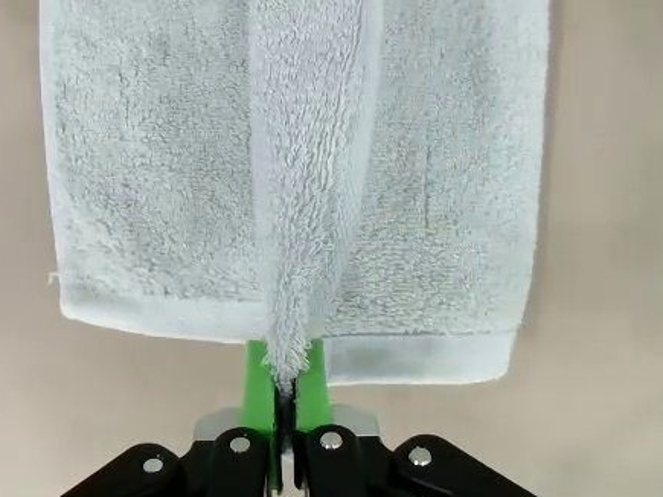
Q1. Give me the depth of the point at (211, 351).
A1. 23.2 cm.

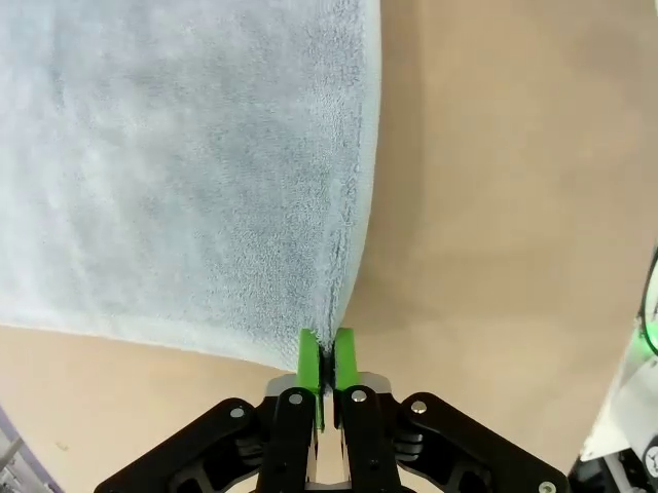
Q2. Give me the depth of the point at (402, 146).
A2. 15.0 cm.

